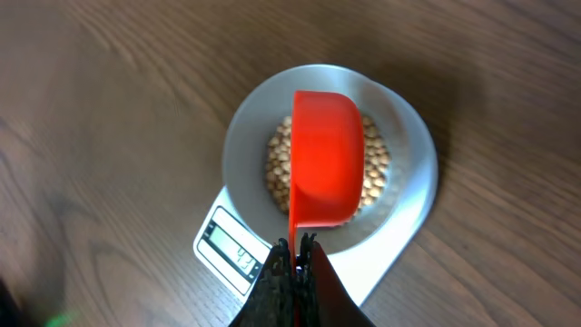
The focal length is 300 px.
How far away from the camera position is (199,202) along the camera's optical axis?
1.015 feet

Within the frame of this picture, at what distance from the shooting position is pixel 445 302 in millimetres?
221

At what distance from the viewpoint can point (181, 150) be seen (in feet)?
1.061

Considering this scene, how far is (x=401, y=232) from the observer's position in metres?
0.203

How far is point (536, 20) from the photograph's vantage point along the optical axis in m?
0.214

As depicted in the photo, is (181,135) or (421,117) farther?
(181,135)

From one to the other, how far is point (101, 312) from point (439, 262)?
0.377 m

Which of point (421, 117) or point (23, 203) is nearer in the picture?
point (421, 117)

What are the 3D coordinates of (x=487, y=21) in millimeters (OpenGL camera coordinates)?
(154, 109, -225)

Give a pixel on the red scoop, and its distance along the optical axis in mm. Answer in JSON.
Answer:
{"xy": [328, 163], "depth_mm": 100}

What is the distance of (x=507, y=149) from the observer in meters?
0.214

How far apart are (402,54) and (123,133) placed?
1.060 ft

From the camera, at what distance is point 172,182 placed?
325 millimetres

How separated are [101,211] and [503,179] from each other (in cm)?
41.9

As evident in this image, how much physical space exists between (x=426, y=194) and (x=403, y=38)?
0.135 m

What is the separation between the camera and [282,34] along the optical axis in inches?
11.36

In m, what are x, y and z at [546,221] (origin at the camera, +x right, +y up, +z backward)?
(0.180, -0.041, -0.203)
